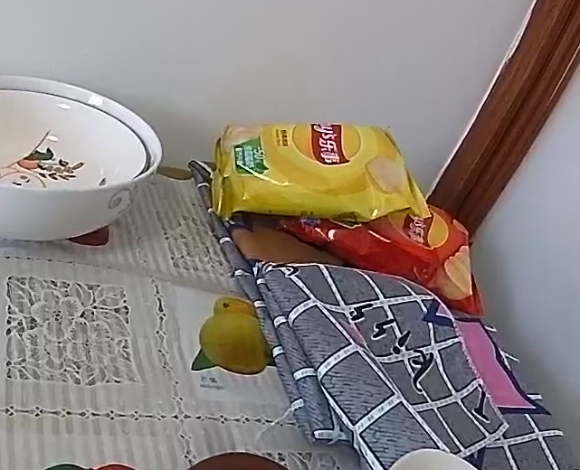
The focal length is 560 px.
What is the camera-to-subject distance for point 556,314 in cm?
60.3

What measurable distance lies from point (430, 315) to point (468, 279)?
3.74 inches

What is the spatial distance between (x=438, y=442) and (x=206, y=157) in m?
0.378

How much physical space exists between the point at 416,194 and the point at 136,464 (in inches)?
13.07

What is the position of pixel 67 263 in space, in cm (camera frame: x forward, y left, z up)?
(34.6, 14.5, -1.6)

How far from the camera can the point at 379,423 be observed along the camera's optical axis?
0.306 m

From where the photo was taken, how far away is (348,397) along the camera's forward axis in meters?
0.318

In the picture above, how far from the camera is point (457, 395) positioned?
1.346 ft

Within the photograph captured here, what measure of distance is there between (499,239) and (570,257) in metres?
0.108

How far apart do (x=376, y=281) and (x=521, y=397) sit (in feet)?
0.553

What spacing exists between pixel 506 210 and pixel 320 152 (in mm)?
320

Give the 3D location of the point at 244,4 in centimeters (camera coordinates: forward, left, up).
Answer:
(50.3, 2.6, 22.1)

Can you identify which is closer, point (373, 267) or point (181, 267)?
point (181, 267)

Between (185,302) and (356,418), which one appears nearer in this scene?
(356,418)

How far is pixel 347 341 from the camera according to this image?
344 millimetres

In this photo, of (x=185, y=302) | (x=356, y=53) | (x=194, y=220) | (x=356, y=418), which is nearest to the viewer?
(x=356, y=418)

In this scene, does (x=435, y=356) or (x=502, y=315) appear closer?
(x=435, y=356)

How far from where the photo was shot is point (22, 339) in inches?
11.29

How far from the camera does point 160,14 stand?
18.68 inches

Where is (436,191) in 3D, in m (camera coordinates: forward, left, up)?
(0.737, -0.198, 0.067)

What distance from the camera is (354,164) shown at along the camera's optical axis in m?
0.479

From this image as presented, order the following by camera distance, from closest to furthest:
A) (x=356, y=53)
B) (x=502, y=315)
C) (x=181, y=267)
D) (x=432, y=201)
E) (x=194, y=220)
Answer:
(x=181, y=267), (x=194, y=220), (x=356, y=53), (x=502, y=315), (x=432, y=201)

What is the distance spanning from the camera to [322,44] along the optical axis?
1.832 feet
